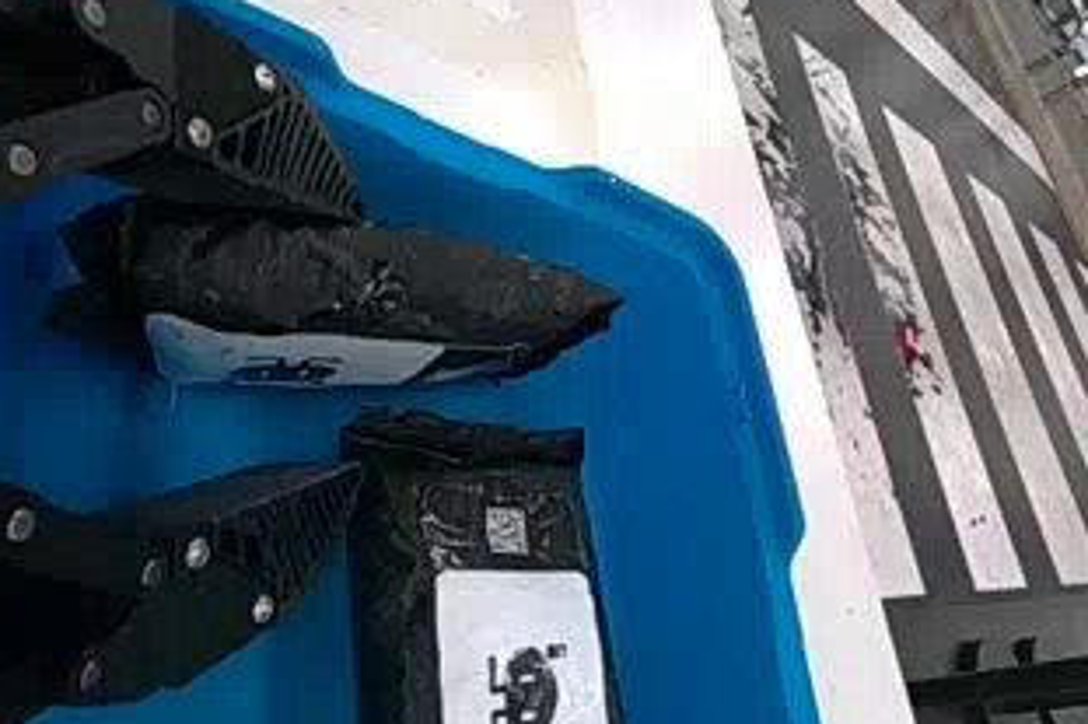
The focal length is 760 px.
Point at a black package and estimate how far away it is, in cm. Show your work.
Position in the image: (488, 666)
Edges: (358, 595), (595, 579)
Size in the image = √((595 - 358)² + (595 - 579)²) = 238 px
Physical size ≈ 6.9 cm
Depth = focal length · physical size / size in the image = 760 · 6.9 / 238 = 22.0 cm
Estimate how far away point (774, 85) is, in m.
2.75
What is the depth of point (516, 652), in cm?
20.7
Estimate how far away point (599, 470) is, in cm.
28.2
